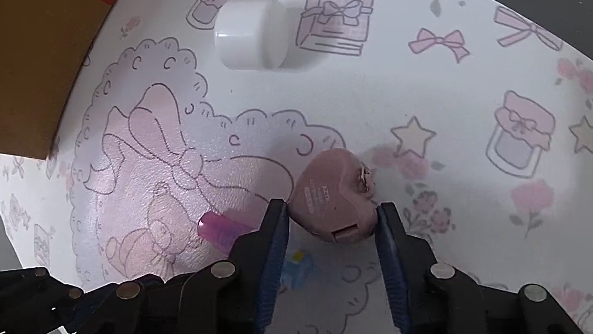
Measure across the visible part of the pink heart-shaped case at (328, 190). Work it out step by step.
Real size ≈ 3.4 cm
Edges: (302, 171), (374, 225)
Apparent size = √((374 - 302)² + (225 - 171)²) = 90 px
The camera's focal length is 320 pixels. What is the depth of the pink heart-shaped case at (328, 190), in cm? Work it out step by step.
Distance = focal length · real size / apparent size = 320 · 3.4 / 90 = 12.1 cm
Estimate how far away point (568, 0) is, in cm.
13.1
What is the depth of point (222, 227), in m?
0.14
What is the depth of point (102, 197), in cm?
18.0
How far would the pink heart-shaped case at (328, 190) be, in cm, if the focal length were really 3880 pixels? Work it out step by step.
Distance = focal length · real size / apparent size = 3880 · 3.4 / 90 = 146.6 cm
